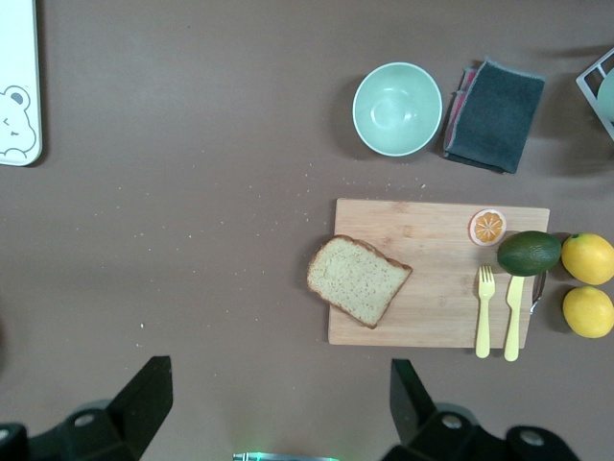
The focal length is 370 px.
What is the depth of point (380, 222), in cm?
56.5
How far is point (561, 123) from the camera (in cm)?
55.2
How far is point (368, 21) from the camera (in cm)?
51.7
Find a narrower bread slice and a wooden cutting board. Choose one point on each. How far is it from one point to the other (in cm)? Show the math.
Narrower bread slice: at (350, 274), depth: about 56.1 cm
Wooden cutting board: at (432, 312), depth: about 59.9 cm
Gap across the image: about 15.2 cm
Depth gap = 59.9 - 56.1 = 3.8 cm
Total distance = sqrt(gap across the image^2 + depth gap^2) = sqrt(15.2^2 + 3.8^2) = 15.7 cm
